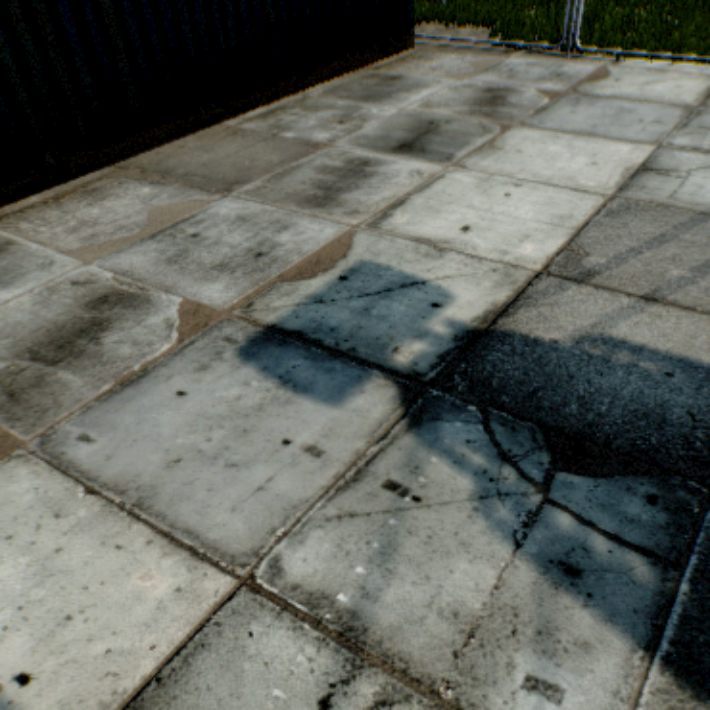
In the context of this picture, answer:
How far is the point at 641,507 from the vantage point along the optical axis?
3427 mm

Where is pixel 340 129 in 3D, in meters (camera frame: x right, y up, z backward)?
(-0.19, 3.29, -9.73)

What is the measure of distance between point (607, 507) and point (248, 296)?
12.0ft

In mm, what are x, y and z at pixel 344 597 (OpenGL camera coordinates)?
(-53, -1277, -3084)

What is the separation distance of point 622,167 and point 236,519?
6.66 metres

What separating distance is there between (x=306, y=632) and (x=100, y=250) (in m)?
5.14

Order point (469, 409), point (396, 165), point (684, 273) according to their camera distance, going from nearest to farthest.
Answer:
point (469, 409), point (684, 273), point (396, 165)

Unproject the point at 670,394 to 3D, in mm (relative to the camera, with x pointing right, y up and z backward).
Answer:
(2234, -287, -4240)

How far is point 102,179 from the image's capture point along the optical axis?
8550 mm

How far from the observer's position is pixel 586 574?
3.08m

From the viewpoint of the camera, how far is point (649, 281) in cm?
553

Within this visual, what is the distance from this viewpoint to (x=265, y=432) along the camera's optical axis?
13.8 ft

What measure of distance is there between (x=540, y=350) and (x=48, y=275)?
479 cm

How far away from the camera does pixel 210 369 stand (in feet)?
16.0

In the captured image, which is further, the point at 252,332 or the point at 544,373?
the point at 252,332

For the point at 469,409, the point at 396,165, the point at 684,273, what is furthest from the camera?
the point at 396,165

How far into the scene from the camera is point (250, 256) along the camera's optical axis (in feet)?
21.1

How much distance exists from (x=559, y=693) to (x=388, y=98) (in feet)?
33.4

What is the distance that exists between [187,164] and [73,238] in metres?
2.36

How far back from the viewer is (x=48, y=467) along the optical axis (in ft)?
13.4

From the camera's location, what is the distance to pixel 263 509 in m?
3.63

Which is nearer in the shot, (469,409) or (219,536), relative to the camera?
(219,536)

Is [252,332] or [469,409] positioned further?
[252,332]
